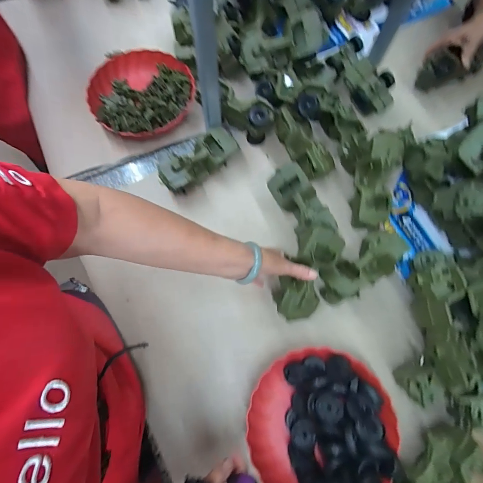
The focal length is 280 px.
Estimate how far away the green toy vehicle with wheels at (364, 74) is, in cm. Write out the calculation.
Endpoints: (343, 45), (386, 108)
Real size ≈ 18.3 cm
Apparent size = √((386 − 343)² + (108 − 45)²) = 76 px
Depth = focal length × real size ÷ apparent size = 280 × 18.3 ÷ 76 = 67.4 cm
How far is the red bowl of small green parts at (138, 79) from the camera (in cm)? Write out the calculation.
Endpoints: (86, 94), (195, 94)
Real size ≈ 25.8 cm
Apparent size = 195 − 86 = 109 px
Depth = focal length × real size ÷ apparent size = 280 × 25.8 ÷ 109 = 66.3 cm
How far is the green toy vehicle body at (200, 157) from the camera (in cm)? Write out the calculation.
Endpoints: (161, 182), (235, 139)
Real size ≈ 18.2 cm
Apparent size = √((235 − 161)² + (182 − 139)²) = 86 px
Depth = focal length × real size ÷ apparent size = 280 × 18.2 ÷ 86 = 59.3 cm
